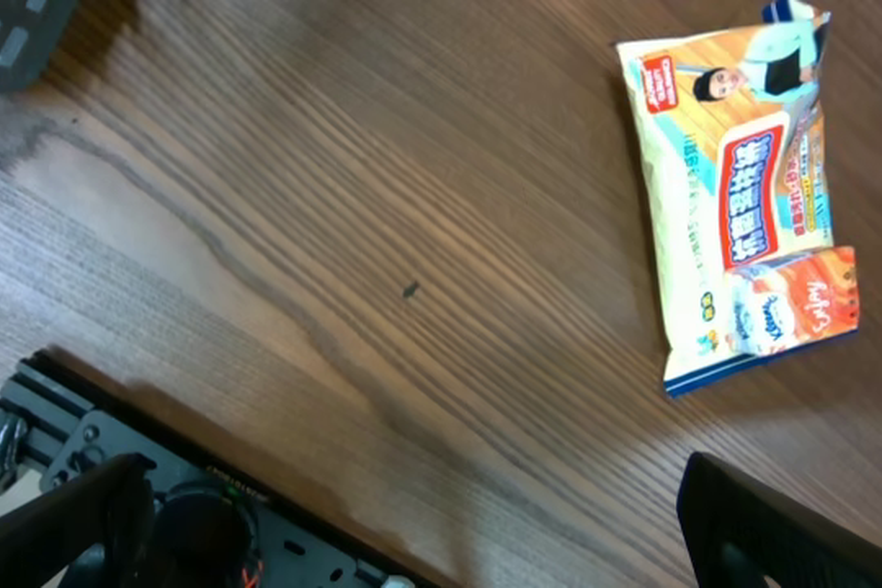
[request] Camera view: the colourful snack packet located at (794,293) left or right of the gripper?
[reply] Relative to the end effector, the colourful snack packet located at (794,293) falls on the right.
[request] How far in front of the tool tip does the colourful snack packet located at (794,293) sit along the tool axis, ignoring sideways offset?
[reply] In the pointing direction, the distance still to close between the jaws and the colourful snack packet located at (794,293) is 8.4 inches.
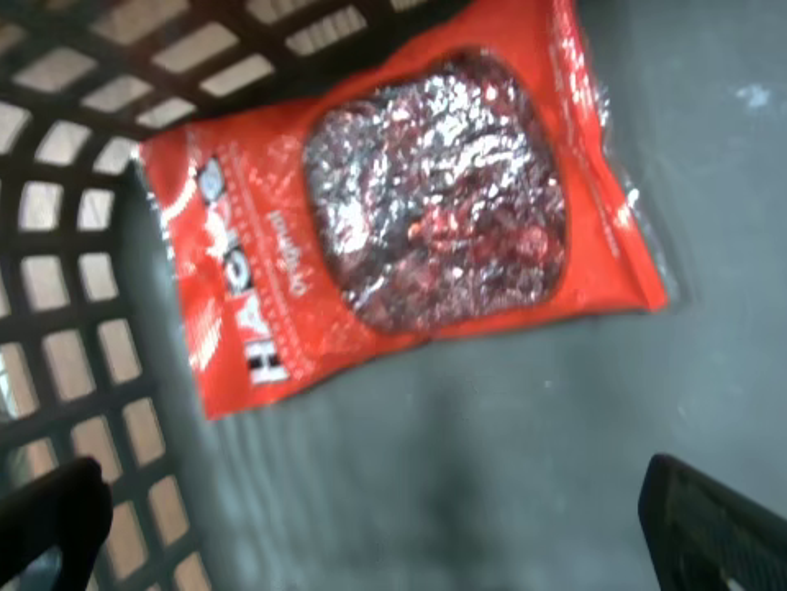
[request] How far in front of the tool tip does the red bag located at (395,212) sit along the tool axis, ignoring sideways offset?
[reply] In the pointing direction, the distance still to close between the jaws and the red bag is 3.6 inches.
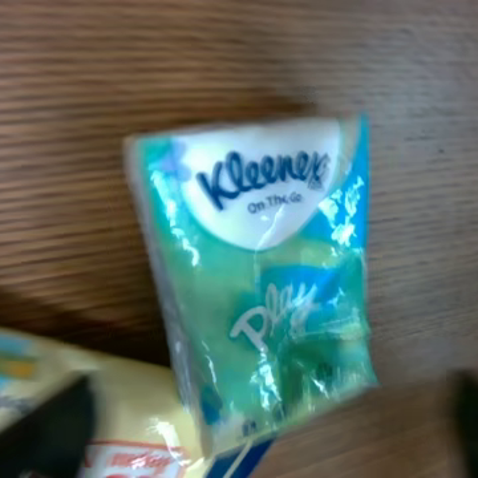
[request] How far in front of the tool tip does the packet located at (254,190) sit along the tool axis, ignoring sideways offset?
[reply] In the pointing direction, the distance still to close between the jaws and the packet located at (254,190) is 0.3 inches.
